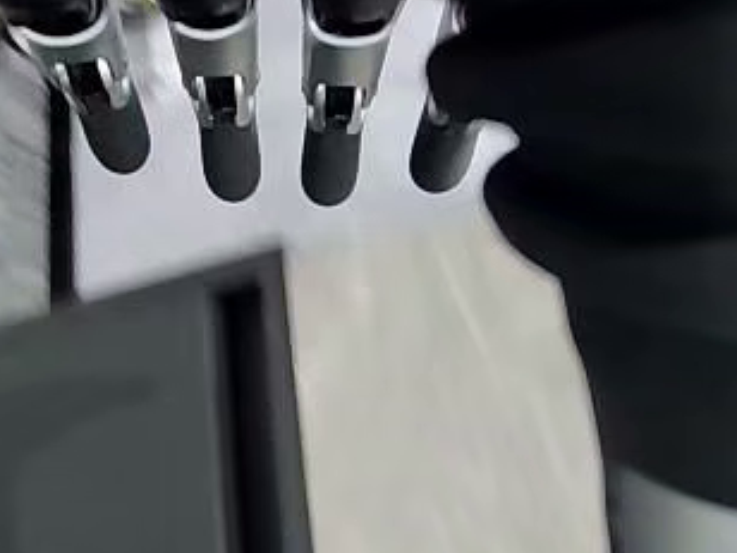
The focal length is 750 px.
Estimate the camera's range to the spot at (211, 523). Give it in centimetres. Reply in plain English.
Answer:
The spot at (211, 523) appears at a camera distance of 33.2cm.
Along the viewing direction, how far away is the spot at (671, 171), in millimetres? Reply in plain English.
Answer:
The z-distance from the camera to the spot at (671, 171) is 66mm.
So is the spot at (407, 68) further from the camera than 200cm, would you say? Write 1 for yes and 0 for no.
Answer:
0
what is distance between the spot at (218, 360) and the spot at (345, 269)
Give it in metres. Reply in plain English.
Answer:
The actual distance between the spot at (218, 360) and the spot at (345, 269) is close to 0.076m.
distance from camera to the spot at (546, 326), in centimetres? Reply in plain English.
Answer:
The spot at (546, 326) sits 29.8cm from the camera.
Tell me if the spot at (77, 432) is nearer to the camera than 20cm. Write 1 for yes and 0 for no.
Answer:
0
